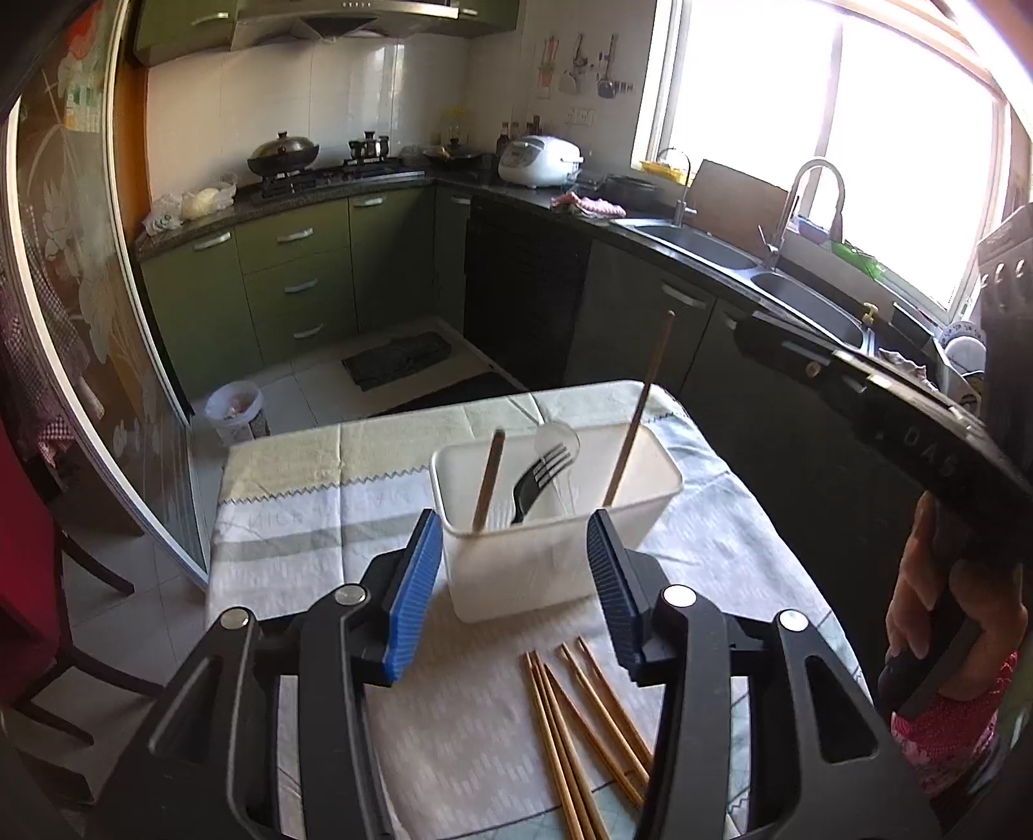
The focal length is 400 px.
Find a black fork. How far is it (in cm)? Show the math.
Pixel: (557, 459)
Edge pixels: (515, 506), (566, 447)
Apparent span = sqrt((566 - 515)**2 + (506 - 447)**2) = 78 px
True span ~ 5.0 cm
Distance = focal length * true span / apparent span = 400 * 5.0 / 78 = 25.6 cm
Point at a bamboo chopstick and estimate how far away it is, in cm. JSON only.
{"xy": [600, 747], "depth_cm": 22.1}
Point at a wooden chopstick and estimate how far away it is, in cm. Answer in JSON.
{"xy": [625, 722], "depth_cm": 23.6}
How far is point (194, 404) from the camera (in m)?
1.325
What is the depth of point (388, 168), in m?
1.478
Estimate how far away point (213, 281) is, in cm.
110.2
